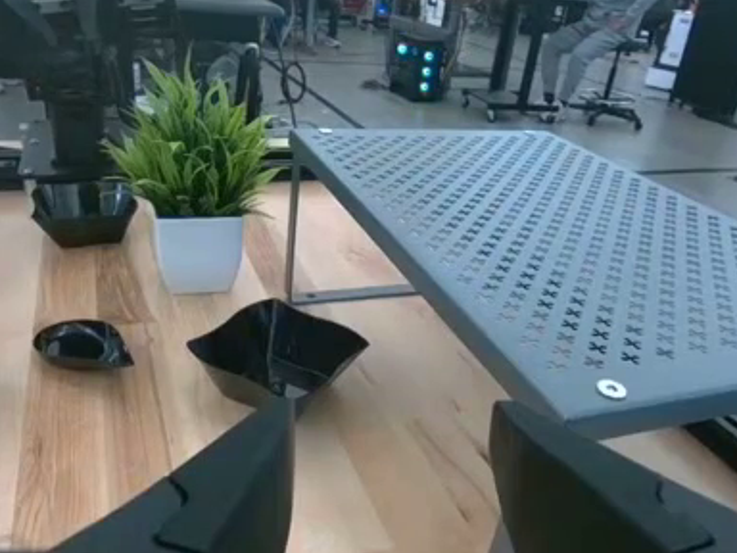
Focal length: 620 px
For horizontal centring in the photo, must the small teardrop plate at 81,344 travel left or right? right
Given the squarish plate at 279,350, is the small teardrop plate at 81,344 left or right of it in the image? left
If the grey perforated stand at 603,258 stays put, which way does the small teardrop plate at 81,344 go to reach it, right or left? right
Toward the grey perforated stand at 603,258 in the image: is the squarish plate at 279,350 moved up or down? up
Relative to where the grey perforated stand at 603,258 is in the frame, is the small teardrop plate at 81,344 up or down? down
